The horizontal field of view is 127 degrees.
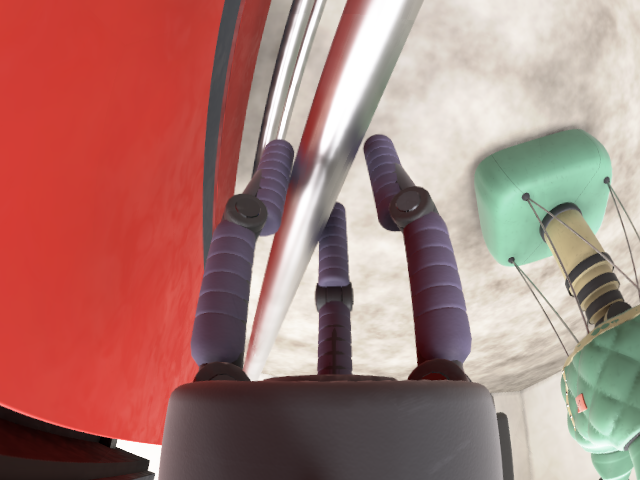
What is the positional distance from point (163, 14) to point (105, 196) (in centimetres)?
9.2

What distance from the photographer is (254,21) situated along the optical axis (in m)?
0.376

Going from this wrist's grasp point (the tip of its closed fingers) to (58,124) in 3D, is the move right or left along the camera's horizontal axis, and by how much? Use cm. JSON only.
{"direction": "left", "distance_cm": 9.3}

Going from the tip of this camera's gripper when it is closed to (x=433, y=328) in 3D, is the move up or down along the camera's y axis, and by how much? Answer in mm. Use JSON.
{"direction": "down", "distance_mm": 44}

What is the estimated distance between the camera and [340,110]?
0.277 feet

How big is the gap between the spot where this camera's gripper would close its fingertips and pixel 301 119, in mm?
767

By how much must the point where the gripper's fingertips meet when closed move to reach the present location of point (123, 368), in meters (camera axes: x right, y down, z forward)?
(-0.142, 0.114, 0.027)

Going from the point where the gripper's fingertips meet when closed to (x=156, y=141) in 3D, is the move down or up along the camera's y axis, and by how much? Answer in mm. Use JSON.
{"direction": "up", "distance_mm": 34}

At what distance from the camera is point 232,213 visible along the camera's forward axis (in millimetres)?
83

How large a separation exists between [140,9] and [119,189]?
8.7cm

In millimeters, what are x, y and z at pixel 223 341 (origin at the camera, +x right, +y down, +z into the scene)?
(-22, 23, 61)

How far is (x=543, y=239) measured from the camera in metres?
0.769

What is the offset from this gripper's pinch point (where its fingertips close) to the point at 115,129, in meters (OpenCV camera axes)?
(-0.096, -0.025, -0.028)

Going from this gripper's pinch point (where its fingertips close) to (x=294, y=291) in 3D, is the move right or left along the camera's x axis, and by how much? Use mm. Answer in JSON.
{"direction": "left", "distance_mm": 20}

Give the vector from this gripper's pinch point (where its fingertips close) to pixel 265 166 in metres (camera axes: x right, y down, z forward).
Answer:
(-0.026, -0.004, -0.021)

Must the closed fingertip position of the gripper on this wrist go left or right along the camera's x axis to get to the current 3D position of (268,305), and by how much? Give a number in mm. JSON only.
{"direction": "left", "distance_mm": 37}

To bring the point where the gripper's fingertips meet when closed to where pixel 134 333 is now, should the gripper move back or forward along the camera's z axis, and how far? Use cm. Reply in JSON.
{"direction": "forward", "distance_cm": 4.3}

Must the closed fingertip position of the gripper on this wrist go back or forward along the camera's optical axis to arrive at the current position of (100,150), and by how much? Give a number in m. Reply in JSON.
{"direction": "back", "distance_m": 0.034}

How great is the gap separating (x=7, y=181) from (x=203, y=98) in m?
0.173

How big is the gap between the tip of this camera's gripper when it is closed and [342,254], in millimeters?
31
